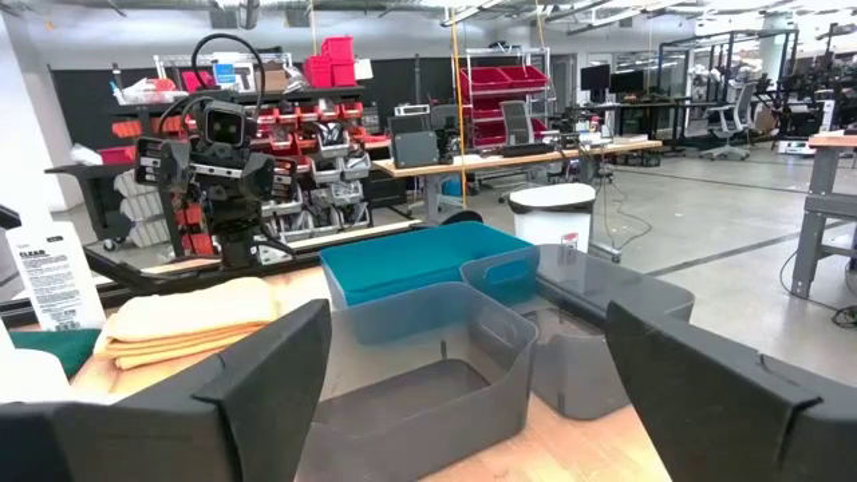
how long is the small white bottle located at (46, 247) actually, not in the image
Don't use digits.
fifteen centimetres
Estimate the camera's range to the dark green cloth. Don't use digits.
fifty-two centimetres
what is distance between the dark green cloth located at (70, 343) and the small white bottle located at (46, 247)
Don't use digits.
twelve centimetres
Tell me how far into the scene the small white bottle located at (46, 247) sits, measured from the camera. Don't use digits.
fifty-three centimetres
